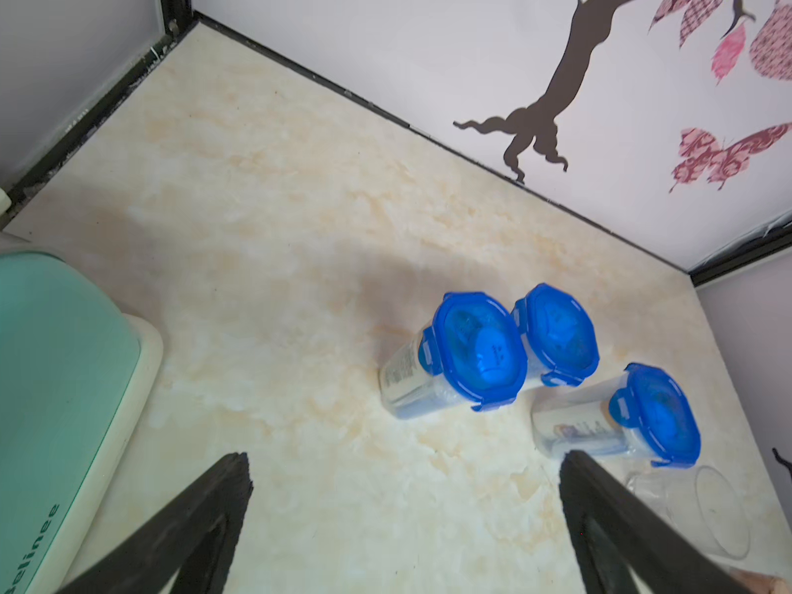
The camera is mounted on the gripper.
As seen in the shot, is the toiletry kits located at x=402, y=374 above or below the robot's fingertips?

above

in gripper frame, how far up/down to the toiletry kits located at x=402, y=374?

down 11.5 centimeters

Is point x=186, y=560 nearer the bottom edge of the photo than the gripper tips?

yes

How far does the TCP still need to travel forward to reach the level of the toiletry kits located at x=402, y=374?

about 17.0 centimeters

